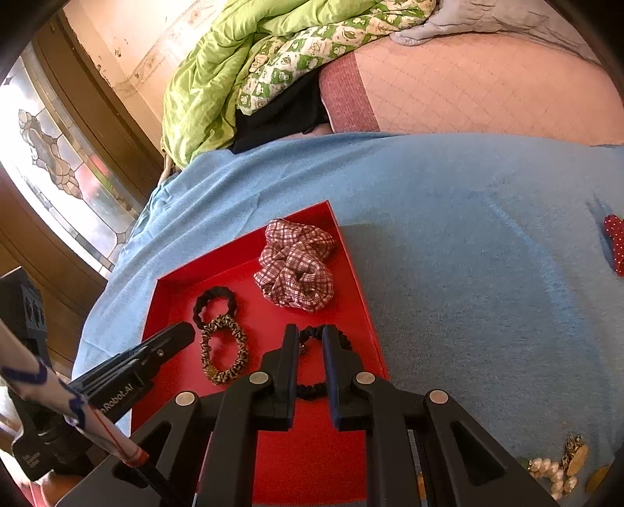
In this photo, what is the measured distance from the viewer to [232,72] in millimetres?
389

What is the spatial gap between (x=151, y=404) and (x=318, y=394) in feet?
0.60

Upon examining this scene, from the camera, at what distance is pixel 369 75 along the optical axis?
30.3 cm

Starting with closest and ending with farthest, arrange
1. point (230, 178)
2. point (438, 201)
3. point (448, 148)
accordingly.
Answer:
point (438, 201), point (448, 148), point (230, 178)

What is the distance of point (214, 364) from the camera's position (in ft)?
0.65

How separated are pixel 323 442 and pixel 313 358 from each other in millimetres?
65

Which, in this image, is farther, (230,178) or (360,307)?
(230,178)

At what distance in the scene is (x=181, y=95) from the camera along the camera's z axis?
430 millimetres

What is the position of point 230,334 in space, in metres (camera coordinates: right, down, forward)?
(-0.073, 0.062, 0.212)

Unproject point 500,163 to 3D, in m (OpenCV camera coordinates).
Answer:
(0.248, -0.136, 0.210)

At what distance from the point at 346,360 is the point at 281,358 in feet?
0.09

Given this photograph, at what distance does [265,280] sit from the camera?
198 millimetres

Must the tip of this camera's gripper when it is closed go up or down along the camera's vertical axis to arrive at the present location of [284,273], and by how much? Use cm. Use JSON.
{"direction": "up", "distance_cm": 3.3}

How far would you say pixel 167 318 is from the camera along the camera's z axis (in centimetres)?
26.1

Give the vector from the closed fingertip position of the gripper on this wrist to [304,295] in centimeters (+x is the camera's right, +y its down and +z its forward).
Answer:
(-0.4, -1.7, 4.4)

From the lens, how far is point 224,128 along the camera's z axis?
0.50 metres

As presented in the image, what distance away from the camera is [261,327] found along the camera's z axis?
20.7 cm

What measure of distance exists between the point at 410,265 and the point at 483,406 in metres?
0.13

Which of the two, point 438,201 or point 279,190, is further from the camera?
point 279,190

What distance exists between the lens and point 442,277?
0.17 meters

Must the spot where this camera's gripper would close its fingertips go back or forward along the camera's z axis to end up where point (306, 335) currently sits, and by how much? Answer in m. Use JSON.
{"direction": "forward", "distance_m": 0.047}

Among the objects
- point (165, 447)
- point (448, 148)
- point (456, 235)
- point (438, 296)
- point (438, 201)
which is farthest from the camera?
point (448, 148)

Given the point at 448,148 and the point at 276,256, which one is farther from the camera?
the point at 448,148

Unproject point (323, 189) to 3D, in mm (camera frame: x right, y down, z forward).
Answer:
(21, -106, 307)

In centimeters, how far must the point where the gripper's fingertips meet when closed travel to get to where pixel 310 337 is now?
5.3

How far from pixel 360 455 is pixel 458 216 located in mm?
218

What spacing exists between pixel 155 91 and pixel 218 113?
647mm
